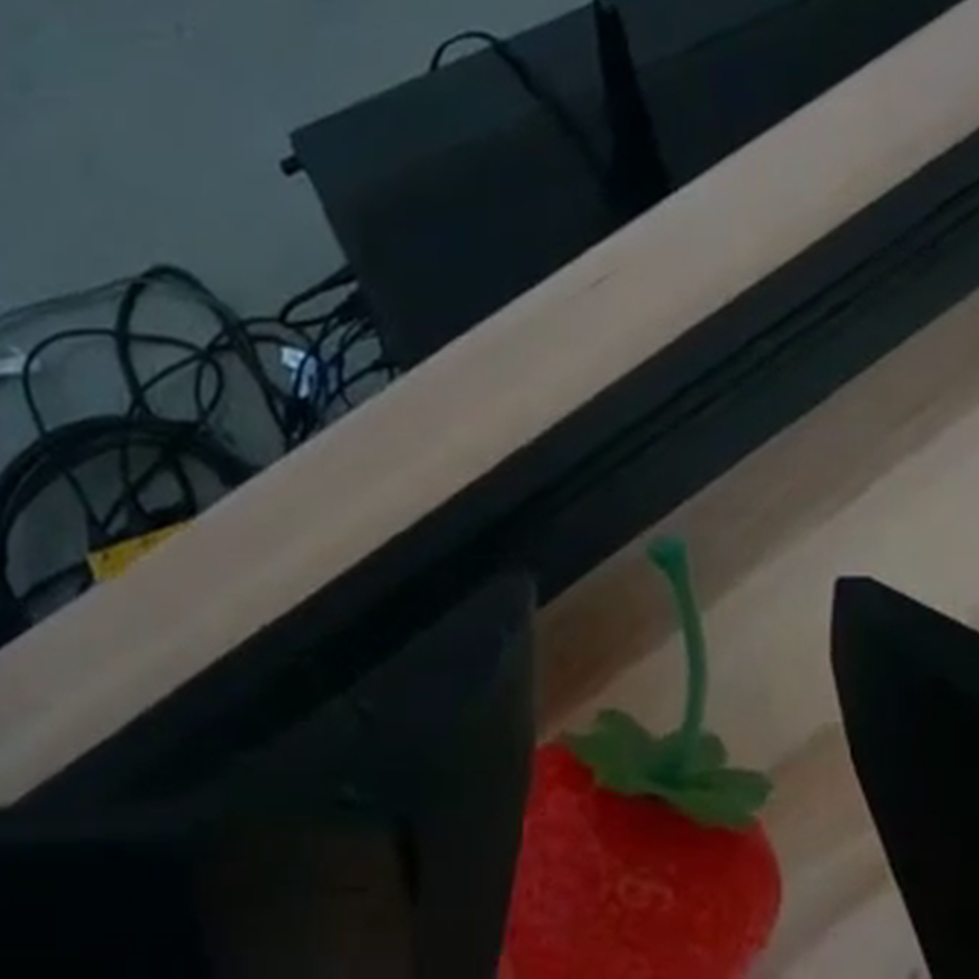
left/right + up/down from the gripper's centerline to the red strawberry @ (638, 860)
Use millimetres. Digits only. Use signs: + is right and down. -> (-5, +39)
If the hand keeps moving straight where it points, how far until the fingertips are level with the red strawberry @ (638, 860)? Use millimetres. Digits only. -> 5
